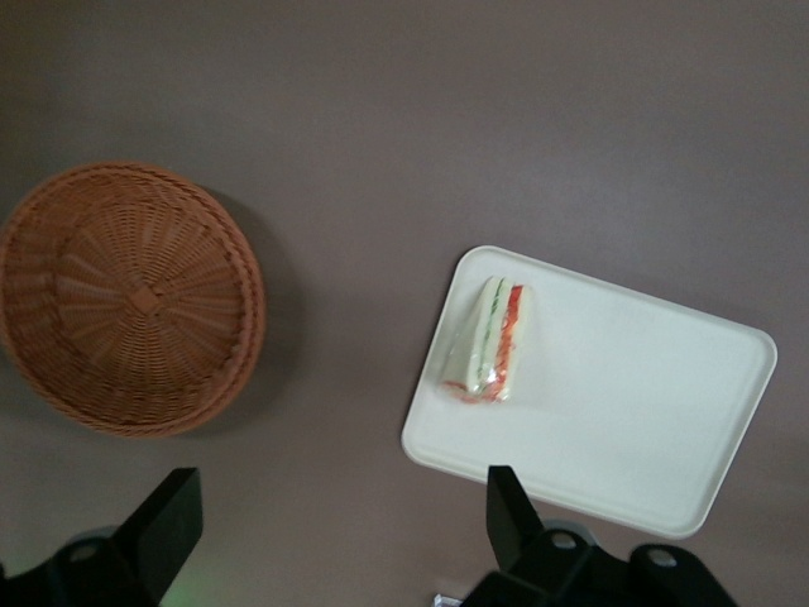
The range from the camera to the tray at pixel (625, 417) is 57.2 centimeters.
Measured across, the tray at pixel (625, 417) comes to 27.0 centimeters.
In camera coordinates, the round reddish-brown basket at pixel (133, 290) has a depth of 55.2 centimeters.
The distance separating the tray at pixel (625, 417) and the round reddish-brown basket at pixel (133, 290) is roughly 58.5 centimeters.
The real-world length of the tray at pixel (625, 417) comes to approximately 38.1 centimeters.
